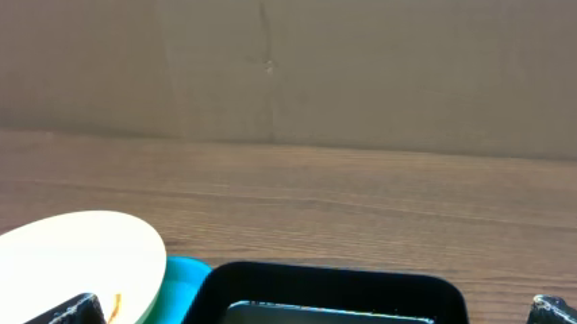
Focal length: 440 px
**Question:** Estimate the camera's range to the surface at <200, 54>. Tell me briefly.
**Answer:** 626 mm or so.

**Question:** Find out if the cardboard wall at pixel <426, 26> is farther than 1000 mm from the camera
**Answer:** No.

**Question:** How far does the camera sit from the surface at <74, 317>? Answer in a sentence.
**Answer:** That's 87 mm.

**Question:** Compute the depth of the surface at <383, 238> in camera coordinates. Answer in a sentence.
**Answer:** It's roughly 434 mm from the lens.

